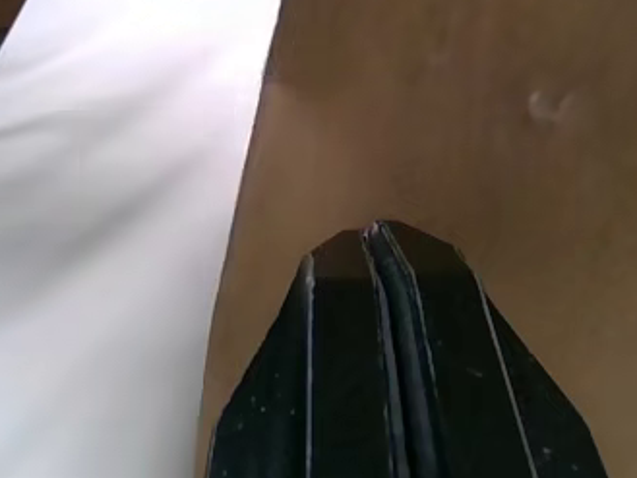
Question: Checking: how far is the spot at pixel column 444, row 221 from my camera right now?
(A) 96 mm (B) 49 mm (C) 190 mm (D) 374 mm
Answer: A

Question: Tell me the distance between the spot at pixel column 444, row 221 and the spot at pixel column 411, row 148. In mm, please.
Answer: 10 mm

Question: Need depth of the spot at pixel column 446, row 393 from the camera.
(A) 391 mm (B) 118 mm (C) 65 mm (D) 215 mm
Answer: C

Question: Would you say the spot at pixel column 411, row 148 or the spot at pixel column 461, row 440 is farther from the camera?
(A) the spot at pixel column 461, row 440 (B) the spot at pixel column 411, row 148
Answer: B

